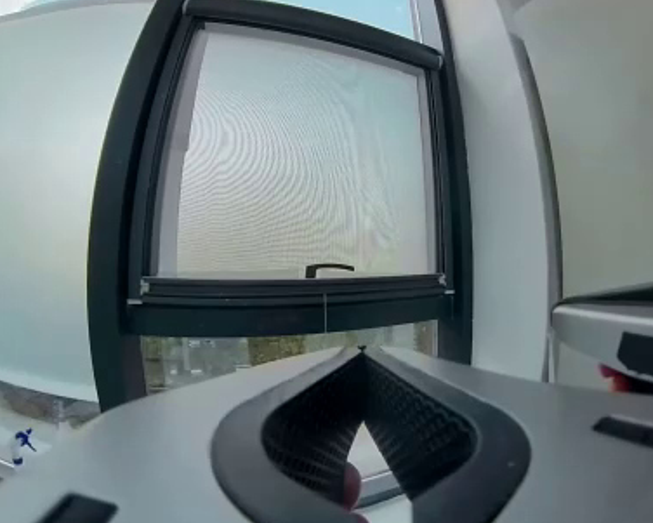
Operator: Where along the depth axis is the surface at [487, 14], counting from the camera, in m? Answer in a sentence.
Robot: The surface at [487, 14] is at a depth of 0.502 m.
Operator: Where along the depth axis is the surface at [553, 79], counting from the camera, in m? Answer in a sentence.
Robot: The surface at [553, 79] is at a depth of 0.375 m.
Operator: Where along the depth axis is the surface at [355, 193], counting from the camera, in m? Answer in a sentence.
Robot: The surface at [355, 193] is at a depth of 0.718 m.
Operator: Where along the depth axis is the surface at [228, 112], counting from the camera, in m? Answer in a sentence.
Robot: The surface at [228, 112] is at a depth of 0.617 m.
